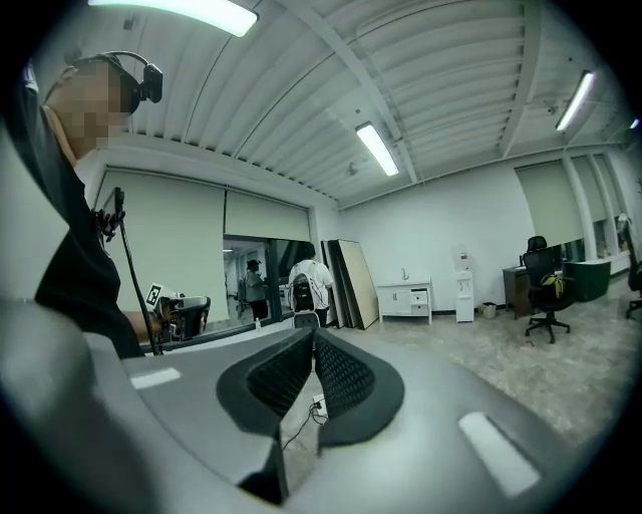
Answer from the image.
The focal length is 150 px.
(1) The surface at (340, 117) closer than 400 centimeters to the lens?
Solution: Yes
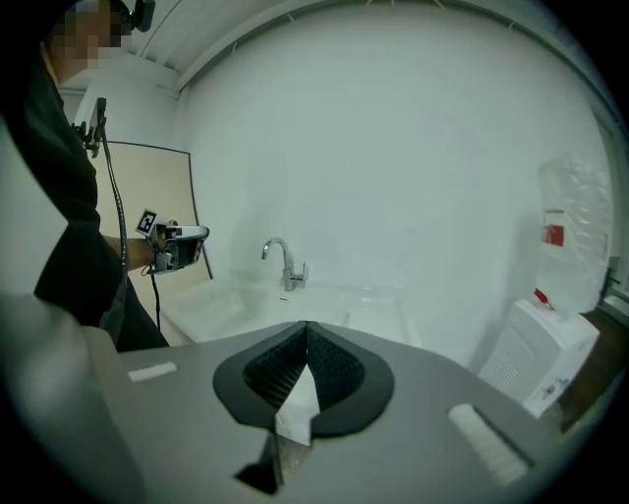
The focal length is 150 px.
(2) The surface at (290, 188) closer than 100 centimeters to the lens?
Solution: Yes
